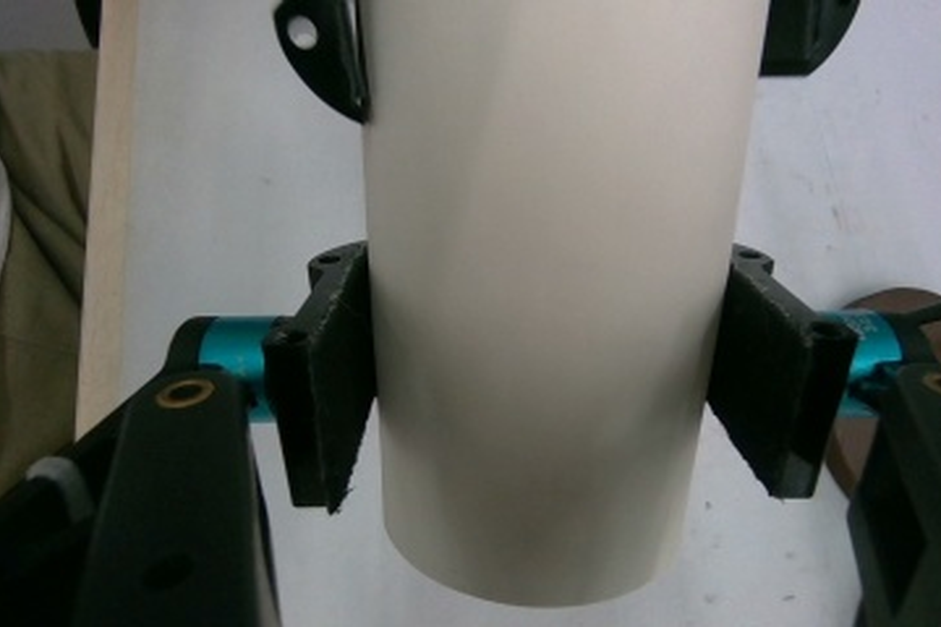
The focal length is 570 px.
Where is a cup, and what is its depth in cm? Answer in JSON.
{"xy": [550, 286], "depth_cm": 7.4}
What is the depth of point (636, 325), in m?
0.077
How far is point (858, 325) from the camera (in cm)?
7.6
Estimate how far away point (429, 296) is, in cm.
8.1
